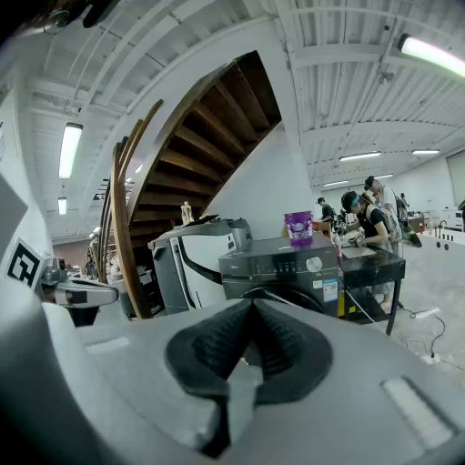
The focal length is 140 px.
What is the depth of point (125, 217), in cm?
124.6
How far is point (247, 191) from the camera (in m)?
2.08
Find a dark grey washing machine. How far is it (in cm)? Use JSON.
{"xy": [301, 276], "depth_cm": 55.9}
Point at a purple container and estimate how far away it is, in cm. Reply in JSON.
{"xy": [299, 225], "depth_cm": 72.7}
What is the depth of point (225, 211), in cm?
219.6
